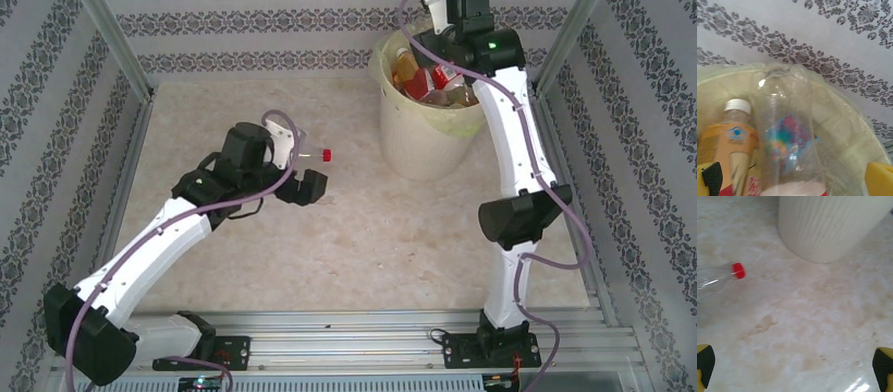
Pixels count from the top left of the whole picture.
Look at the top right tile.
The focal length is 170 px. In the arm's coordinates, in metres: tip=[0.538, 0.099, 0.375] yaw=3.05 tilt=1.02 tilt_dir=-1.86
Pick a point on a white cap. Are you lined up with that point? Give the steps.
White cap: at (738, 105)
Going straight down, the gripper lands at: (770, 183)
Offset right in the picture ≈ -0.038 m
Offset up in the picture ≈ 0.089 m
Picture right, in the arm's axes = (cos(yaw), sin(yaw)) = (cos(3.05), sin(3.05)) = (-0.996, 0.091)
Picture up, in the arm's axes = (-sin(yaw), cos(yaw)) = (-0.091, -0.996)
Move = offset right × picture right + offset up × picture up = -0.038 × (-0.996, 0.091) + 0.089 × (-0.091, -0.996) = (0.030, -0.092) m
Target = tip + move = (0.538, 0.099) + (0.030, -0.092) = (0.568, 0.007) m
Length of the move = √(0.030² + (-0.092)²) = 0.097 m
Lined up (within 0.02 m)? 0.097 ≥ 0.02, so no
